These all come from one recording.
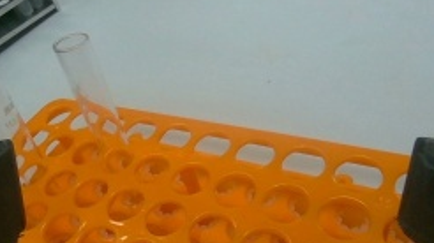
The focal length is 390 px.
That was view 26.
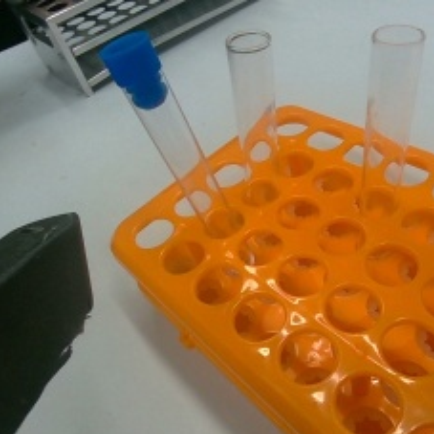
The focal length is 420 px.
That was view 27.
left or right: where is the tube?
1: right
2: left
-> 1
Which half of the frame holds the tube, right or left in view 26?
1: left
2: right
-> 1
